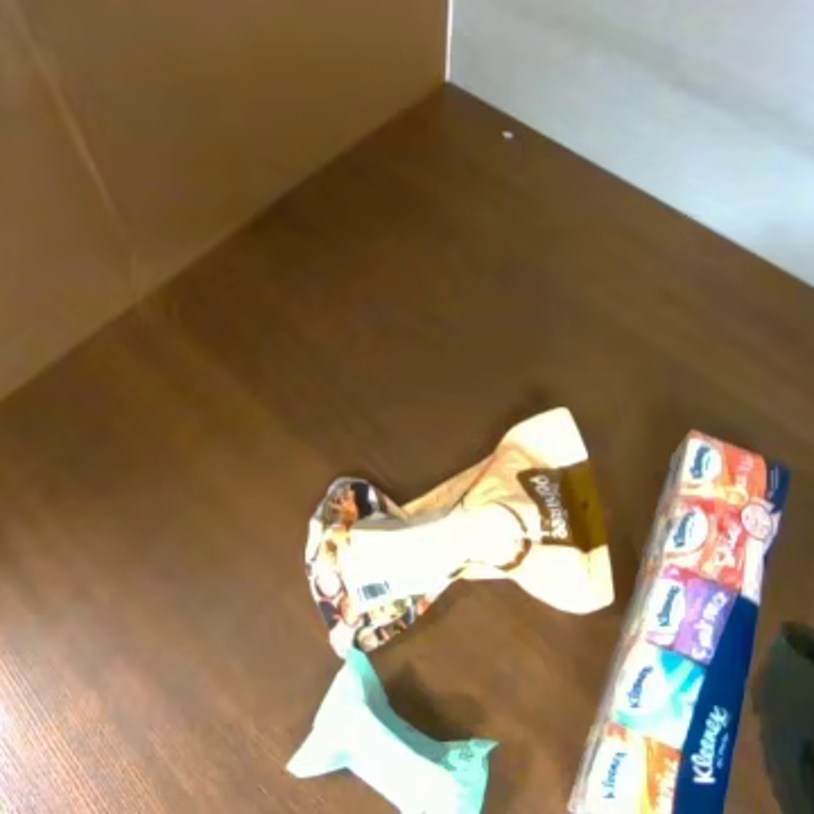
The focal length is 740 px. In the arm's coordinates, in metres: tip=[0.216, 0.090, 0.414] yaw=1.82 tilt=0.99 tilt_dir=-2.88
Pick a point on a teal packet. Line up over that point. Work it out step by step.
Teal packet: pixel (426, 772)
Spot straight below the gripper: (409, 807)
Gap right in the image ≈ 0.011 m
Gap up in the image ≈ 0.017 m
Image right, in the arm's axes = (cos(yaw), sin(yaw)) = (cos(1.82), sin(1.82)) = (-0.247, 0.969)
Image up, in the arm's axes = (-sin(yaw), cos(yaw)) = (-0.969, -0.247)
Move = gap right · image right + gap up · image up = 0.011 · (-0.247, 0.969) + 0.017 · (-0.969, -0.247) = (-0.019, 0.006) m
Target = tip + move = (0.216, 0.090) + (-0.019, 0.006) = (0.197, 0.096) m
Distance to move = √((-0.019)² + 0.006²) = 0.01992 m
Lined up before moving (within 0.02 m)? 0.01992 < 0.02, so yes
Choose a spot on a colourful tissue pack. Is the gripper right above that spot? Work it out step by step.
Colourful tissue pack: pixel (665, 726)
Spot straight below the gripper: (409, 807)
Gap right in the image ≈ 0.153 m
Gap up in the image ≈ 0.041 m
Image right, in the arm's axes = (cos(yaw), sin(yaw)) = (cos(1.82), sin(1.82)) = (-0.247, 0.969)
Image up, in the arm's axes = (-sin(yaw), cos(yaw)) = (-0.969, -0.247)
Move = gap right · image right + gap up · image up = 0.153 · (-0.247, 0.969) + 0.041 · (-0.969, -0.247) = (-0.078, 0.138) m
Target = tip + move = (0.216, 0.090) + (-0.078, 0.138) = (0.138, 0.228) m
Distance to move = √((-0.078)² + 0.138²) = 0.159 m
Lined up (within 0.02 m)? 0.159 ≥ 0.02, so no
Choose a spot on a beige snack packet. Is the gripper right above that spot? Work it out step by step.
Beige snack packet: pixel (505, 523)
Spot straight below the gripper: (409, 807)
Gap right in the image ≈ 0.068 m
Gap up in the image ≈ 0.177 m
Image right, in the arm's axes = (cos(yaw), sin(yaw)) = (cos(1.82), sin(1.82)) = (-0.247, 0.969)
Image up, in the arm's axes = (-sin(yaw), cos(yaw)) = (-0.969, -0.247)
Move = gap right · image right + gap up · image up = 0.068 · (-0.247, 0.969) + 0.177 · (-0.969, -0.247) = (-0.188, 0.022) m
Target = tip + move = (0.216, 0.090) + (-0.188, 0.022) = (0.028, 0.112) m
Distance to move = √((-0.188)² + 0.022²) = 0.189 m
Lined up (within 0.02 m)? 0.189 ≥ 0.02, so no
